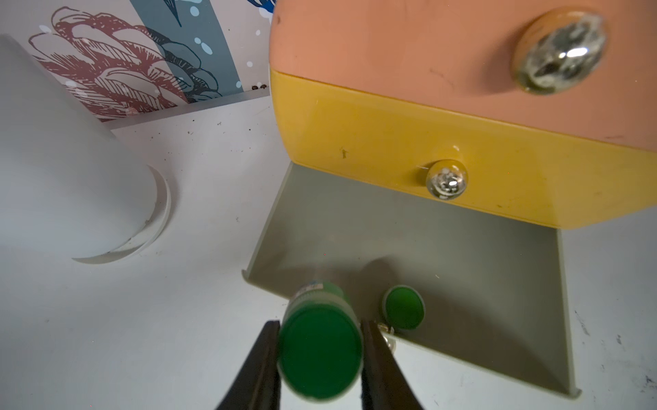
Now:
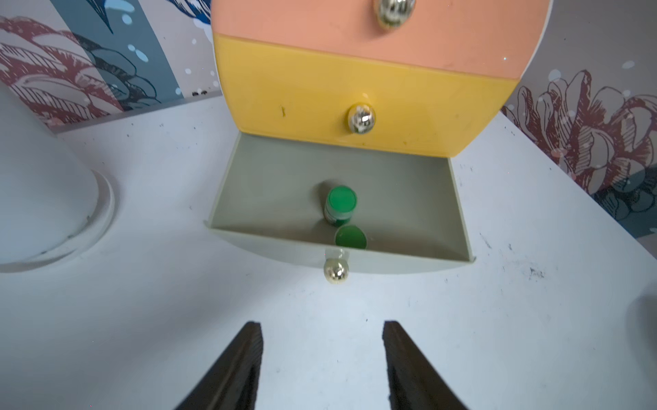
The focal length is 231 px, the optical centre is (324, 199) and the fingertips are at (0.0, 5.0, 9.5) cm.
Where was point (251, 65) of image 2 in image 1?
[311, 105]
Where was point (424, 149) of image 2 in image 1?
[526, 216]
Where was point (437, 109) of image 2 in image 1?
[566, 181]
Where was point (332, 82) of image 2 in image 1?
[415, 134]
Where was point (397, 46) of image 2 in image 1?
[532, 108]
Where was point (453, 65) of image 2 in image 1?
[623, 137]
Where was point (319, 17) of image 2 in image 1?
[414, 61]
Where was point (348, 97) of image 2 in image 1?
[433, 150]
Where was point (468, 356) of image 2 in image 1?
out of view
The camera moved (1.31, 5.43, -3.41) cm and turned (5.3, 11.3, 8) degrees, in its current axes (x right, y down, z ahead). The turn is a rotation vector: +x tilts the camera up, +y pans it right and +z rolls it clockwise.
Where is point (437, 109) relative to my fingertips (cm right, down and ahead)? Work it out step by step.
Match in image 1: (566, 181)
Lens distortion: small
With the camera's turn undone = (566, 181) rotated by (-5.3, -11.3, -8) degrees = (482, 178)
Parallax in y = 178 - 109 = 69 px
Pixels from centre = 178 - 199 = -21 px
Depth = (focal length × move down - pixels from centre × move ahead) / parallax = (231 × 5.43 - (-21) × (-3.41)) / 69 = (1254.33 - 71.61) / 69 = 1182.72 / 69 = 17.1 cm
Right of the camera ≈ 8.4 cm
Down from the camera ≈ -6.3 cm
From the fingertips = (right, down, depth) - fingertips = (8.4, -6.3, 17.1) - (0.0, 5.0, 9.5) = (8.4, -11.3, 7.6) cm
Is that point where the fingertips would close? no
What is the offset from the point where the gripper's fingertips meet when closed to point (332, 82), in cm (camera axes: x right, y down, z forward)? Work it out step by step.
Match in image 1: (415, 134)
Lens distortion: small
With the camera's turn undone = (415, 134) rotated by (-5.3, -11.3, -8) degrees = (357, 151)
Parallax in y = 151 - 82 = 69 px
Pixels from centre = 151 - 199 = -48 px
Depth = (focal length × move down - pixels from centre × move ahead) / parallax = (231 × 5.43 - (-48) × (-3.41)) / 69 = (1254.33 - 163.68) / 69 = 1090.65 / 69 = 15.8 cm
Right of the camera ≈ 0.6 cm
Down from the camera ≈ -7.6 cm
From the fingertips = (right, down, depth) - fingertips = (0.6, -7.6, 15.8) - (0.0, 5.0, 9.5) = (0.6, -12.6, 6.3) cm
Is that point where the fingertips would close? no
